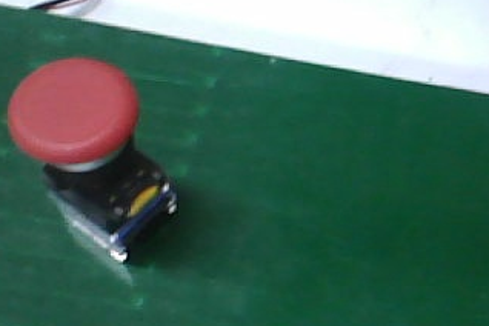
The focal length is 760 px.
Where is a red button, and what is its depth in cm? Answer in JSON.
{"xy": [73, 114], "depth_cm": 22.7}
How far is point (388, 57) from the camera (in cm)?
42.6
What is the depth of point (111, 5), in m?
0.435
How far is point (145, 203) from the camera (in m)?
0.265
